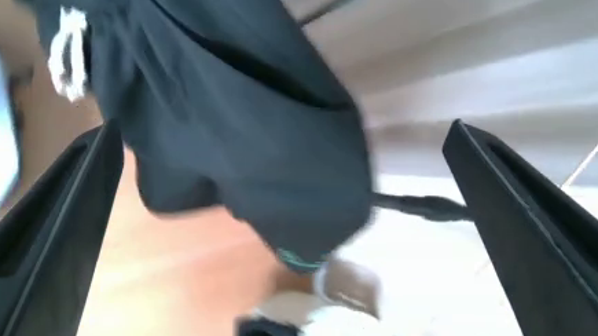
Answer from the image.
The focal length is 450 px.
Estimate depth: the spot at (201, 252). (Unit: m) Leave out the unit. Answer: 1.30
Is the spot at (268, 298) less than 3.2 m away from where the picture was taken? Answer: Yes
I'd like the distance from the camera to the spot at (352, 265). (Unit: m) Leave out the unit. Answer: 1.34
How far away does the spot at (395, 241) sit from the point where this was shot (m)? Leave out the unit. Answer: 1.09
